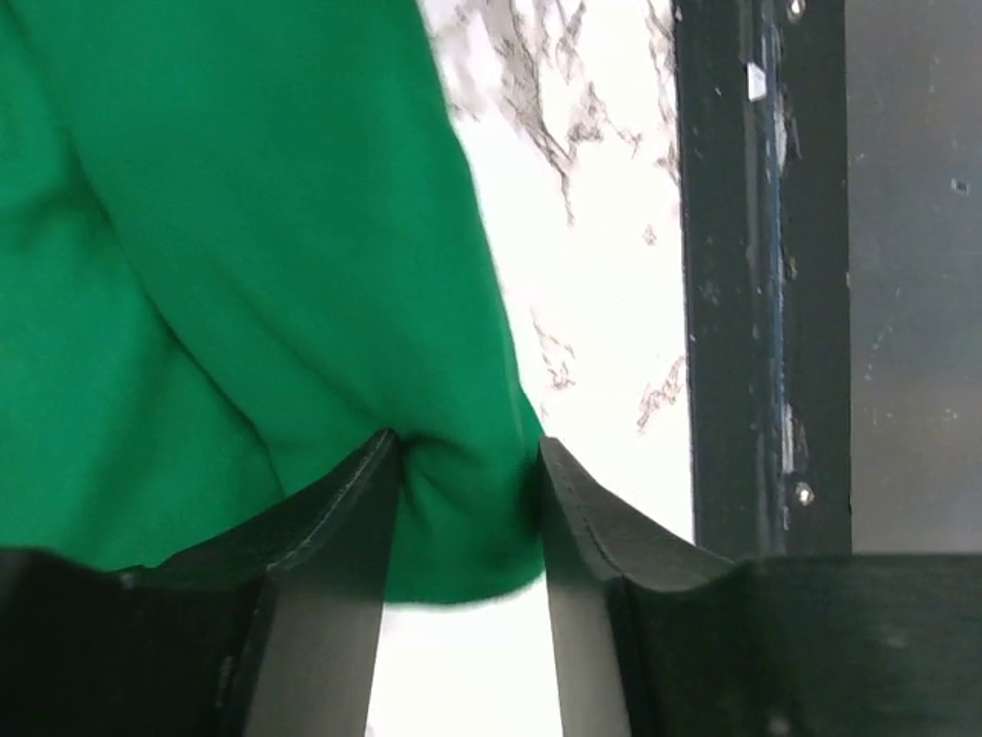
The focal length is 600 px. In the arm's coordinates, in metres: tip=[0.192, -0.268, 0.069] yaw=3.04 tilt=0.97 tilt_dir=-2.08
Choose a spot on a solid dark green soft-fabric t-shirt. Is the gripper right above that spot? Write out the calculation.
Solid dark green soft-fabric t-shirt: pixel (247, 269)
Spot straight below the gripper: (469, 451)
Gap right in the image ≈ -0.050 m
Gap up in the image ≈ 0.043 m
Image right, in the arm's axes = (cos(yaw), sin(yaw)) = (cos(3.04), sin(3.04)) = (-0.995, 0.101)
Image up, in the arm's axes = (-sin(yaw), cos(yaw)) = (-0.101, -0.995)
Move = gap right × image right + gap up × image up = -0.050 × (-0.995, 0.101) + 0.043 × (-0.101, -0.995) = (0.045, -0.048) m
New position = tip + move = (0.192, -0.268) + (0.045, -0.048) = (0.237, -0.316) m
Length of the move = √(0.045² + (-0.048)²) = 0.066 m
Lined up (within 0.02 m)? 0.066 ≥ 0.02, so no
